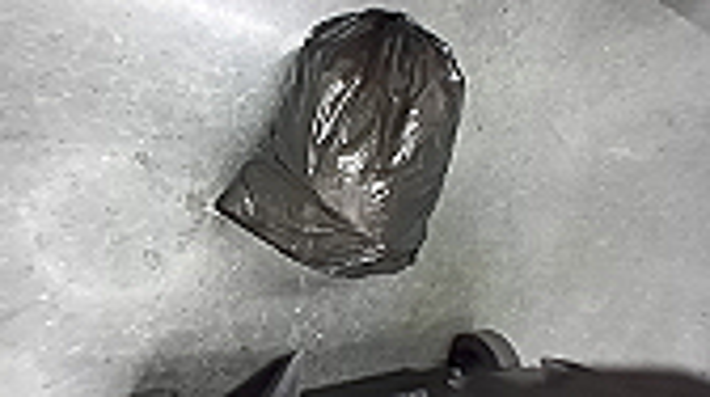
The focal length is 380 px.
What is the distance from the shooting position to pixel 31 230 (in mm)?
485

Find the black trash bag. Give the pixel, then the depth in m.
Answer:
(369, 137), 0.421 m

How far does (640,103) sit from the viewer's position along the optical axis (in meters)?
1.023

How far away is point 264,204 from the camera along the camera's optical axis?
461 mm

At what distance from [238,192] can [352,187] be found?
15.6 cm

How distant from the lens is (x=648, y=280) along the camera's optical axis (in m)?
1.129

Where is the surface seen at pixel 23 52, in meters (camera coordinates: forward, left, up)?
(0.461, 0.399, 0.176)

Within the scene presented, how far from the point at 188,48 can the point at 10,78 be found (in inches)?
8.12

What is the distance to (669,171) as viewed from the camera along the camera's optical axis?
3.659 feet

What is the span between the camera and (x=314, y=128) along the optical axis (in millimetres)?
414

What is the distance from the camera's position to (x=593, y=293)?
1020 millimetres

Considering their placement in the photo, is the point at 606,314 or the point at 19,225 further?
the point at 606,314

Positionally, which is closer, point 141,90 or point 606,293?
point 141,90

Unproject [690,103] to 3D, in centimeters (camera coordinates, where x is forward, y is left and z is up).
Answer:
(113.0, -99.2, 28.2)

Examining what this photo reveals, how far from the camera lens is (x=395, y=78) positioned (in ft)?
1.526

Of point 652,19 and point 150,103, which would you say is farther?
point 652,19

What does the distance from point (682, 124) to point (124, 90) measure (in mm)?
1406

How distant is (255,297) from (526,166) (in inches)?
25.08
